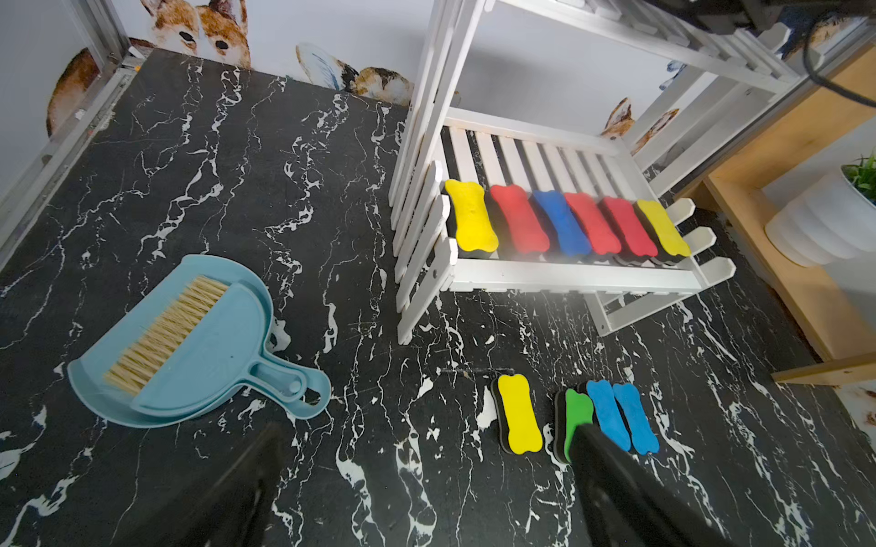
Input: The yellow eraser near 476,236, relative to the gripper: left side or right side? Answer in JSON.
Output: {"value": "right"}
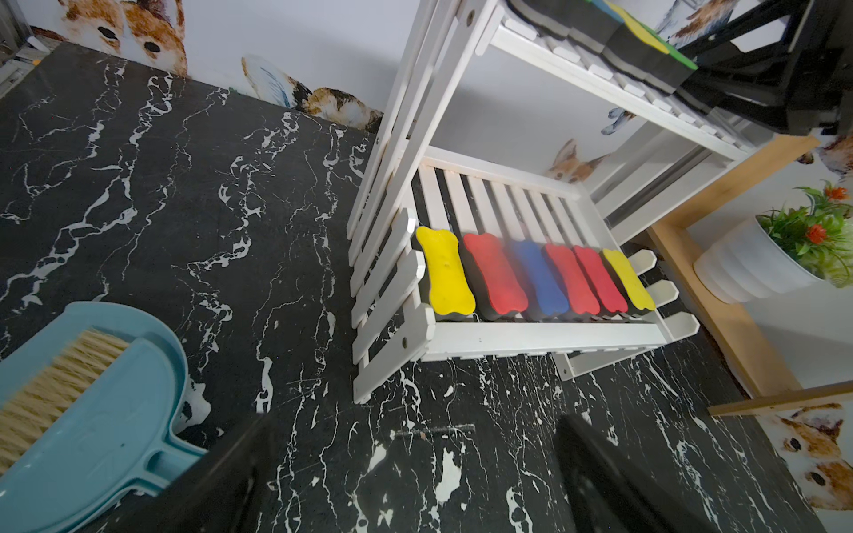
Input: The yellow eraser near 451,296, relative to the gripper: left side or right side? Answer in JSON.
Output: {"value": "right"}
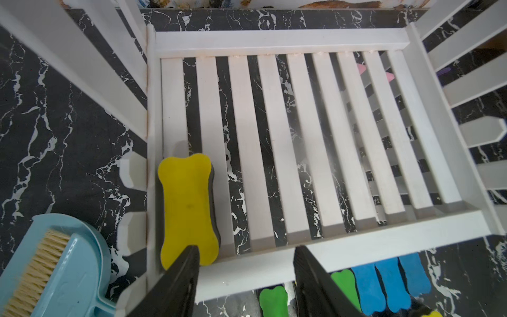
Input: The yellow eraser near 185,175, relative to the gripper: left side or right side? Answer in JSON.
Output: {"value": "left"}
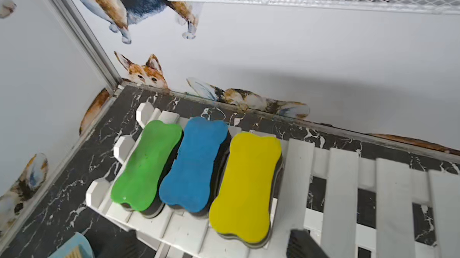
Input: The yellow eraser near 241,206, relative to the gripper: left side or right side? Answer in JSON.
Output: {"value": "right"}
